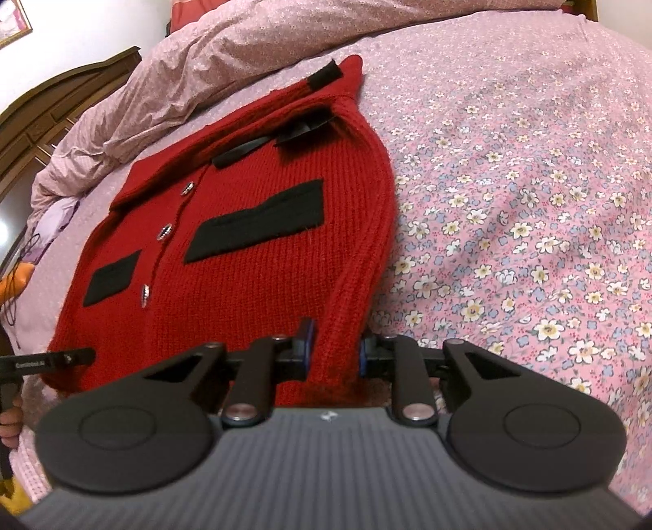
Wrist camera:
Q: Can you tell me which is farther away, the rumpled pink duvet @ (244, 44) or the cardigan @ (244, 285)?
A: the rumpled pink duvet
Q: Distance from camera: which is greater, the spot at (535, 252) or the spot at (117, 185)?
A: the spot at (117, 185)
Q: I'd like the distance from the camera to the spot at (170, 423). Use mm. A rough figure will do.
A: 47 millimetres
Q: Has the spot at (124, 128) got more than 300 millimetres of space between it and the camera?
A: yes
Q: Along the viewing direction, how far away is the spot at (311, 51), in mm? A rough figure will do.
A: 575 millimetres
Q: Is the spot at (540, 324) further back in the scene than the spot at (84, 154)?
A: no
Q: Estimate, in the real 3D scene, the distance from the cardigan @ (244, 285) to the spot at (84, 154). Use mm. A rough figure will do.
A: 994 millimetres
